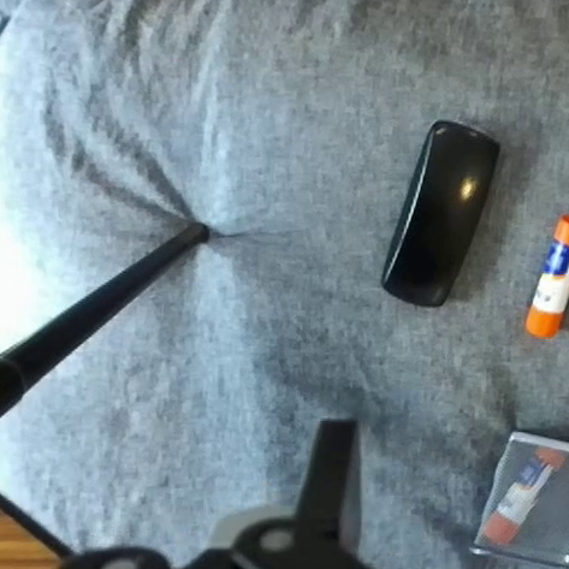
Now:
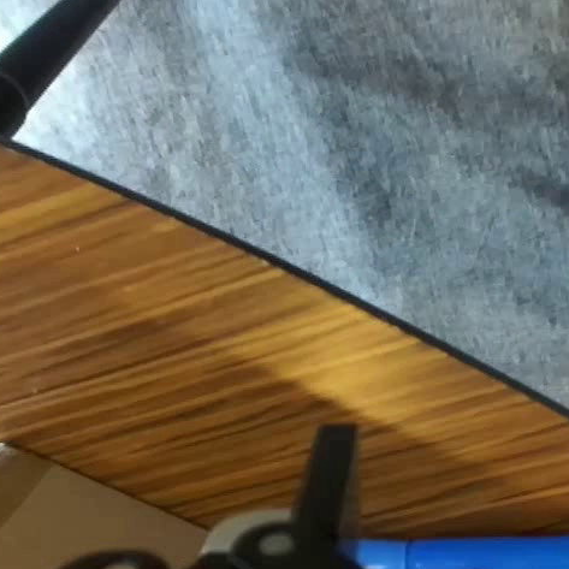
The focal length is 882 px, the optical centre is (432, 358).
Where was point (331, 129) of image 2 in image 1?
[277, 424]
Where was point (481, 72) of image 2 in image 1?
[413, 416]
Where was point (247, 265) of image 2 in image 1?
out of view
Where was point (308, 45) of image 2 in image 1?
[279, 356]
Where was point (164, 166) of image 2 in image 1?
[127, 410]
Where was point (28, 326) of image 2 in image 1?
out of view
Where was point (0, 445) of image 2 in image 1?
out of view
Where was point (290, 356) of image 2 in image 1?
out of view
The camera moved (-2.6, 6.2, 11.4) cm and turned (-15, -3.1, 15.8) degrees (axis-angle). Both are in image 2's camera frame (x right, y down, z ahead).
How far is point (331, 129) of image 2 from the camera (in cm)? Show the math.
Match in image 1: (277, 424)
Lens distortion: small
Without the rotation = (277, 424) rotated by (15, 3.1, -15.8) degrees = (316, 228)
Disparity in y = 228 - 129 = 99 px
Pixels from centre = 228 - 358 = -130 px
Depth = (focal length × move down - pixels from centre × move ahead) / disparity = (882 × 6.2 - (-130) × 11.4) / 99 = (5468.4 - (-1482)) / 99 = 6950.4 / 99 = 70.2 cm
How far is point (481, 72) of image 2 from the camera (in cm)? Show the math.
Match in image 1: (413, 416)
Lens distortion: small
Without the rotation = (413, 416) rotated by (15, 3.1, -15.8) degrees = (445, 182)
Disparity in y = 182 - 72 = 110 px
Pixels from centre = 182 - 358 = -176 px
Depth = (focal length × move down - pixels from centre × move ahead) / disparity = (882 × 6.2 - (-176) × 11.4) / 110 = (5468.4 - (-2006.4)) / 110 = 7474.8 / 110 = 68.0 cm
